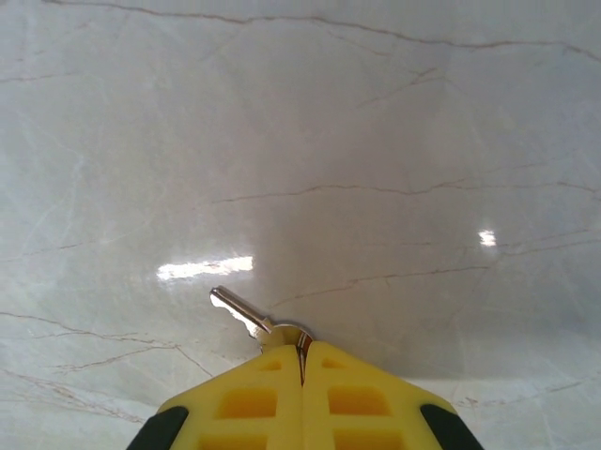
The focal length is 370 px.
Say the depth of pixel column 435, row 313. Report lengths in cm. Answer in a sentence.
The z-distance from the camera to pixel column 435, row 313 is 8 cm.
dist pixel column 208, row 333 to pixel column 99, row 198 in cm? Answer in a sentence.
The vector from pixel column 208, row 333 to pixel column 99, row 198 has a length of 4 cm.
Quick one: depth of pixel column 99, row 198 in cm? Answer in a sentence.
Seen from the camera, pixel column 99, row 198 lies at a depth of 8 cm.
